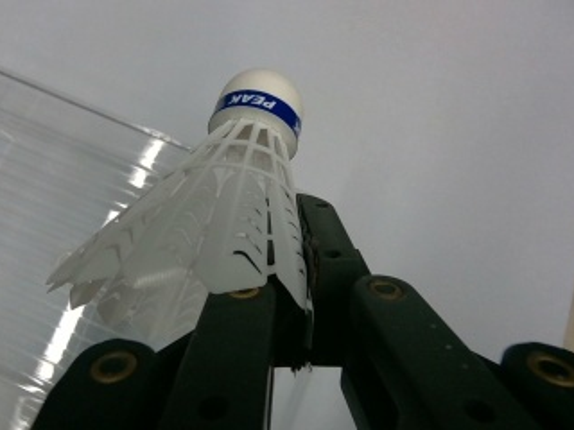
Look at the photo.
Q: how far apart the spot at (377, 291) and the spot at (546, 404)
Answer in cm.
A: Best guess: 2.9 centimetres.
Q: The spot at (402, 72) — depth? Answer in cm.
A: Close to 29.1 centimetres.
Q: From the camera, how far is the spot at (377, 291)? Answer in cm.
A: Somewhere near 7.6 centimetres.
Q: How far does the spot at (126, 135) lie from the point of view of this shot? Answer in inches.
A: Somewhere near 10.0 inches.
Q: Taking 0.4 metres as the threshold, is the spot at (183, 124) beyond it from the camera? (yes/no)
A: no
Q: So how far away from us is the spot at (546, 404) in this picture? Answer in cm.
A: About 5.5 centimetres.
